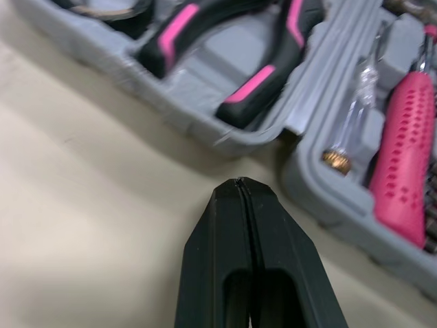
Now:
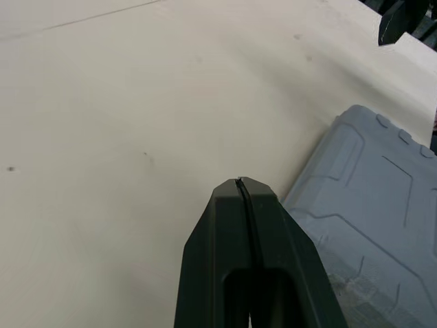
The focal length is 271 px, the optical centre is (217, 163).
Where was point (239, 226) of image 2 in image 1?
on the gripper
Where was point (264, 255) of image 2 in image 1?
on the gripper
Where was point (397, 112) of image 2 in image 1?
out of view
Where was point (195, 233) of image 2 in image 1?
on the gripper
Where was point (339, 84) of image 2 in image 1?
out of view
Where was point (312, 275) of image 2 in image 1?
on the gripper
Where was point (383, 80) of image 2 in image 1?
out of view
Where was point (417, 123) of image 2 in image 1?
out of view
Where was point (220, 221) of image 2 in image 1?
on the gripper
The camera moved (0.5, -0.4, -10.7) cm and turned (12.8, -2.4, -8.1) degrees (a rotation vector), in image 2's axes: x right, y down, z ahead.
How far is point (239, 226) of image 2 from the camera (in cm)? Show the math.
In image 1: it moves with the camera, so can't triangulate
Depth by eye ≈ 6.5 cm
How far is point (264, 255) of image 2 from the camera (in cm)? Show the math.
In image 1: it moves with the camera, so can't triangulate
Depth by eye ≈ 5.9 cm
